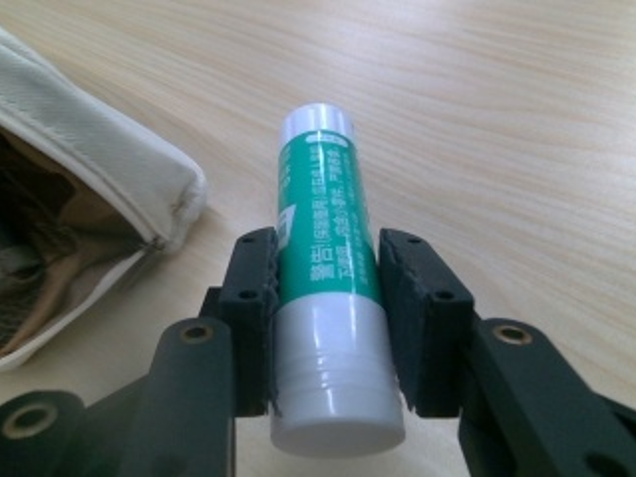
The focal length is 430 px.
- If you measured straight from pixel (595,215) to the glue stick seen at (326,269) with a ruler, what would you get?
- They're about 16 centimeters apart.
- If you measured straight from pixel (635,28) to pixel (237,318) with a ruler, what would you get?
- They're about 31 centimeters apart.
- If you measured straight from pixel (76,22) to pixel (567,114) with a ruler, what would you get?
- They're about 34 centimeters apart.
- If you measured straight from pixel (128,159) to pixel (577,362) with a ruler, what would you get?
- They're about 17 centimeters apart.
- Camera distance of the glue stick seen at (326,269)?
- Roughly 9 centimeters from the viewpoint.
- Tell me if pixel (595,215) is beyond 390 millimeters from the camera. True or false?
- False
